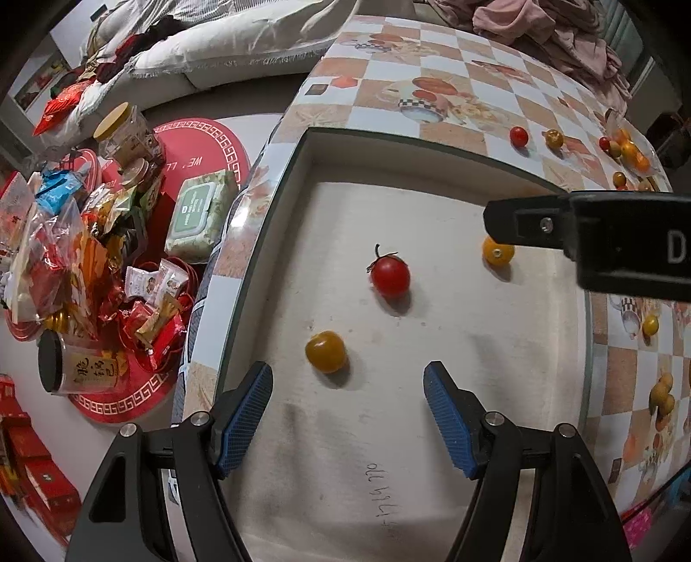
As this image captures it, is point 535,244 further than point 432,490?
No

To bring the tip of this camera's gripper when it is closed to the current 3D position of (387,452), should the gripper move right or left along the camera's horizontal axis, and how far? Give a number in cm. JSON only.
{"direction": "right", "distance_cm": 2.3}

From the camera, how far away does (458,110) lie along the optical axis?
0.213m

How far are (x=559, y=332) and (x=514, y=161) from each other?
0.529 feet

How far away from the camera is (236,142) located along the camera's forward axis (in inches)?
18.13

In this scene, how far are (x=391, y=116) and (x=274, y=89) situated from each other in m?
1.242

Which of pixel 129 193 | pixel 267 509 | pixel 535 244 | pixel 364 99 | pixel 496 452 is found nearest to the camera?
pixel 496 452

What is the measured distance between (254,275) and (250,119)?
119.6cm

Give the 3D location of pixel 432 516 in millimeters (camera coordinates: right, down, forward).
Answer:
(52, 137, 117)

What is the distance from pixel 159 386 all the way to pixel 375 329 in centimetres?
39.7

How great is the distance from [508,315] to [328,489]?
15.6 centimetres

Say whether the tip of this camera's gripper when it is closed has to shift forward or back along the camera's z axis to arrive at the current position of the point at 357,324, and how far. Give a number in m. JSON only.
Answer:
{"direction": "forward", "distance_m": 0.023}

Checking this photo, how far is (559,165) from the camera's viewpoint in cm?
19.5

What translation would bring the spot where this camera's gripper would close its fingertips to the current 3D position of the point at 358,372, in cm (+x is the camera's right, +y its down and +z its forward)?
(0.6, 0.8, 1.5)

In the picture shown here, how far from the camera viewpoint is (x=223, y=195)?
1.179ft

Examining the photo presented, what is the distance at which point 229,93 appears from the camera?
3.357 ft

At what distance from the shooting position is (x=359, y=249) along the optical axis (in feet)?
0.551

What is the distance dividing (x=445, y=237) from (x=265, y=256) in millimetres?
117

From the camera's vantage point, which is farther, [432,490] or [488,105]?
[488,105]

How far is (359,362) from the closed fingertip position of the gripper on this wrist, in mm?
18

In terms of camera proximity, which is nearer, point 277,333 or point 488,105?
point 277,333

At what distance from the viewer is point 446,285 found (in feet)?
0.521

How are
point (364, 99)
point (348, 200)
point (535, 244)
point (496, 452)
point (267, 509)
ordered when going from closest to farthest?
point (496, 452), point (535, 244), point (267, 509), point (348, 200), point (364, 99)

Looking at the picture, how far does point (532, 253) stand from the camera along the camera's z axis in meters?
0.166

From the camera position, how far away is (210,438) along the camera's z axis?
0.224ft

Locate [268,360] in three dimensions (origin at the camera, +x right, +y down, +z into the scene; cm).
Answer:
(-4.7, 3.9, 15.0)

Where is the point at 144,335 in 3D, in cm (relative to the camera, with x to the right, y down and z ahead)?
(-30.1, 5.8, 30.6)
